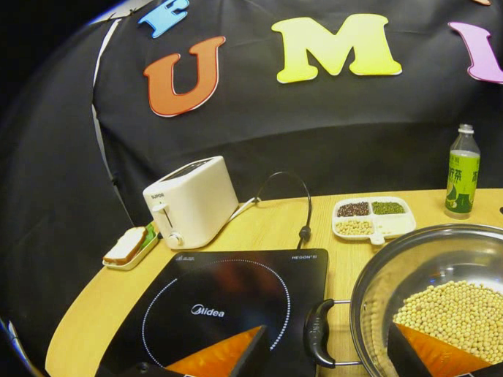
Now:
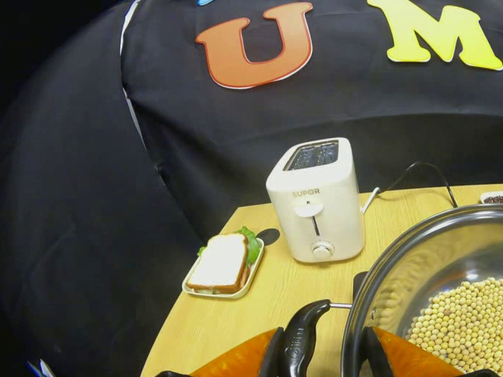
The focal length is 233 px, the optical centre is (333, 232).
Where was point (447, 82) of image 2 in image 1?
[335, 96]
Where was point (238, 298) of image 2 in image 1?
[128, 269]
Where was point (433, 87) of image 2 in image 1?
[320, 102]
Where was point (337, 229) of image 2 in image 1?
[184, 224]
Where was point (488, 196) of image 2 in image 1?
[347, 203]
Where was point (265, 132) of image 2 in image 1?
[183, 151]
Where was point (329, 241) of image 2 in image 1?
[180, 233]
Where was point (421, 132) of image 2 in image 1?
[304, 146]
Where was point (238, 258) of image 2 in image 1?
[135, 242]
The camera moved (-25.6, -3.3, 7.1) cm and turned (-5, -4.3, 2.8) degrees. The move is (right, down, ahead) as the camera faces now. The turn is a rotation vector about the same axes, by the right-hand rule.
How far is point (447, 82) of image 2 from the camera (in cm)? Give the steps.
Same point in image 1: (335, 96)
Lens distortion: too large to triangulate
Depth: about 39.6 cm
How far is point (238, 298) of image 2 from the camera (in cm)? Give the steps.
Same point in image 1: (128, 269)
Lens distortion: too large to triangulate
Depth: about 31.1 cm
